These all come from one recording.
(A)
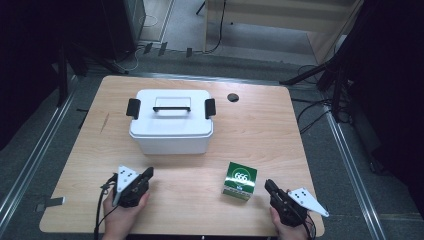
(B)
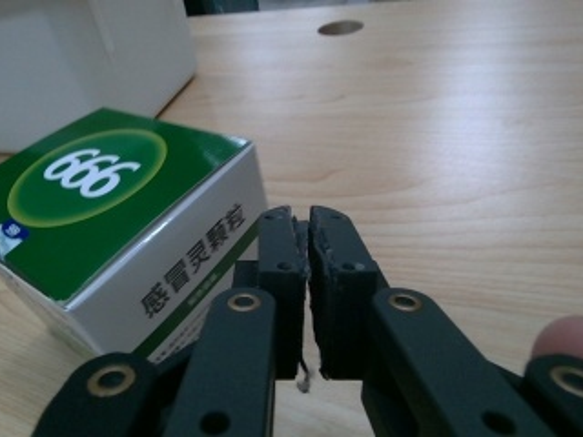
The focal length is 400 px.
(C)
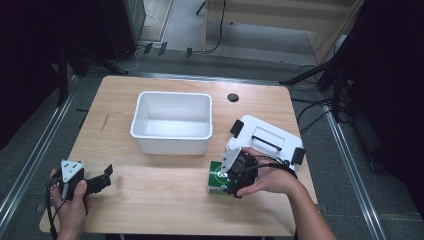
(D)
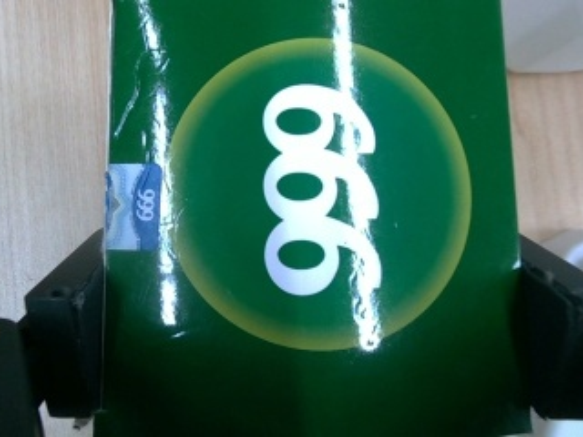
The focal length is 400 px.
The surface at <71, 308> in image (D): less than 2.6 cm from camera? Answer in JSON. {"estimate": false}
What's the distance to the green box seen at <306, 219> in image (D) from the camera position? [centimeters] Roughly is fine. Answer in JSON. {"estimate_cm": 8}
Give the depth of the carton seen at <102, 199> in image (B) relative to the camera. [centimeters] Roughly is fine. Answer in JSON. {"estimate_cm": 12}
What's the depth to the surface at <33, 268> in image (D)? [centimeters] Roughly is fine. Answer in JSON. {"estimate_cm": 14}
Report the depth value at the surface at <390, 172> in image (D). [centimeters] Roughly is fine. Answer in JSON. {"estimate_cm": 8}
